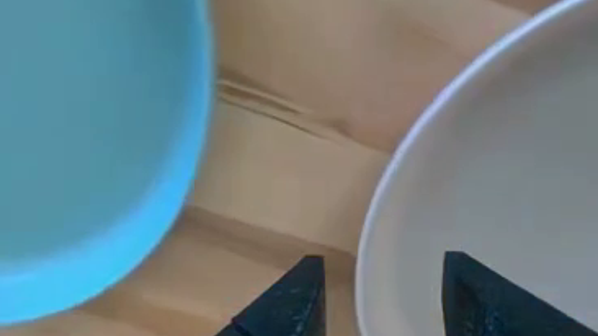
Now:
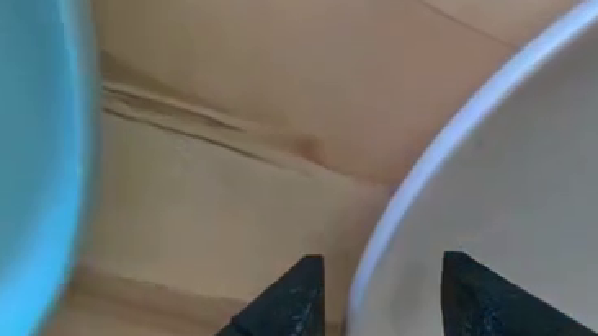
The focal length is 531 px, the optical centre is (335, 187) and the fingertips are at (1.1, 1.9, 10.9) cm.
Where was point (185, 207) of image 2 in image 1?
[261, 165]
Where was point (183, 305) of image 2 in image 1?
[254, 236]
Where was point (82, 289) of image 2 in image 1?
[189, 220]
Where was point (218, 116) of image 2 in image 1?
[286, 103]
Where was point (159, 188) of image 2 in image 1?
[245, 151]
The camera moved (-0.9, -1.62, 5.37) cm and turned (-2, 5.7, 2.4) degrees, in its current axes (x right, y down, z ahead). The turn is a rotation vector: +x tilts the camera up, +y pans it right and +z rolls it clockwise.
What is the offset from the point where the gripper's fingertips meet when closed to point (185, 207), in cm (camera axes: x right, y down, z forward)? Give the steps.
Match in image 1: (261, 165)
Lens distortion: small
With the camera's turn undone = (261, 165) rotated by (2, -5.7, -2.4) degrees = (205, 150)
Parallax in y = 150 - 207 = -57 px
Pixels from centre = 150 - 187 = -37 px
Depth = (focal length * move down - pixels from centre * move ahead) / parallax = (531 * (-1.62) - (-37) * 5.37) / (-57) = (-860.22 - (-198.69)) / (-57) = -661.53 / (-57) = 11.6 cm
Right of the camera = (x - centre x) * depth / focal length = (185 - 335) * 11.6 / 531 = -3.3 cm
Down from the camera = (y - centre y) * depth / focal length = (207 - 187) * 11.6 / 531 = 0.4 cm
From the fingertips = (right, down, depth) - fingertips = (-3.3, 0.4, 11.6) - (1.1, 1.9, 10.9) = (-4.4, -1.5, 0.7) cm
Between the fingers? maybe
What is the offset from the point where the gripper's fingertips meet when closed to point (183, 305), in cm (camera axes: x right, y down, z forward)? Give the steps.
Match in image 1: (254, 236)
Lens distortion: small
With the camera's turn undone = (254, 236) rotated by (2, -5.7, -2.4) degrees = (201, 223)
Parallax in y = 223 - 305 = -82 px
Pixels from centre = 223 - 187 = 36 px
Depth = (focal length * move down - pixels from centre * move ahead) / parallax = (531 * (-1.62) - 36 * 5.37) / (-82) = (-860.22 - 193.32) / (-82) = -1053.54 / (-82) = 12.8 cm
Right of the camera = (x - centre x) * depth / focal length = (183 - 335) * 12.8 / 531 = -3.7 cm
Down from the camera = (y - centre y) * depth / focal length = (305 - 187) * 12.8 / 531 = 2.8 cm
From the fingertips = (right, down, depth) - fingertips = (-3.7, 2.8, 12.8) - (1.1, 1.9, 10.9) = (-4.8, 0.9, 1.9) cm
Between the fingers? maybe
